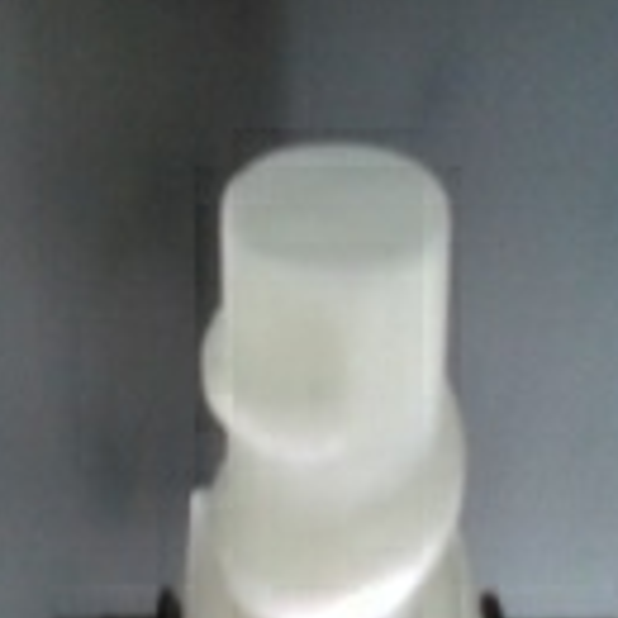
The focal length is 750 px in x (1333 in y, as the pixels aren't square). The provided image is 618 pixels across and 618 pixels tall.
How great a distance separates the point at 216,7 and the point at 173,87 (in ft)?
0.035

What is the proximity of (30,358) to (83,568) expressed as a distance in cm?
2.6

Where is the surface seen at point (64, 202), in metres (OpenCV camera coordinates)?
(-0.043, -0.011, 0.130)

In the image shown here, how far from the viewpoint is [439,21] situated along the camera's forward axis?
0.403 feet

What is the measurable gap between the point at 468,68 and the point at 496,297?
2.4 centimetres

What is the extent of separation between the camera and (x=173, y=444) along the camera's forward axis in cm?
14.0

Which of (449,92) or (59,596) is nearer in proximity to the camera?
(449,92)

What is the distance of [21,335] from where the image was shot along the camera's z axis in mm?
135

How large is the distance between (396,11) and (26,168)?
2.57 inches

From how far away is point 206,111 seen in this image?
0.414ft

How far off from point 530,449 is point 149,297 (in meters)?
0.071

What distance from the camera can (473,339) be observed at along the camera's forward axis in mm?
135

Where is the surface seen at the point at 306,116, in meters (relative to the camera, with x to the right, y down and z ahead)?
(0.000, -0.018, 0.126)

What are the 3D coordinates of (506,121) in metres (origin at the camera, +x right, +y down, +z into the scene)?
(0.033, -0.018, 0.126)

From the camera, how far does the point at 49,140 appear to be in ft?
0.418

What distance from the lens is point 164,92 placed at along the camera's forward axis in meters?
0.126

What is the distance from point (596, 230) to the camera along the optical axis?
130 millimetres

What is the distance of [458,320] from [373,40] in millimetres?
32

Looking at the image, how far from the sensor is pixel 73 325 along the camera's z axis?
0.135 meters
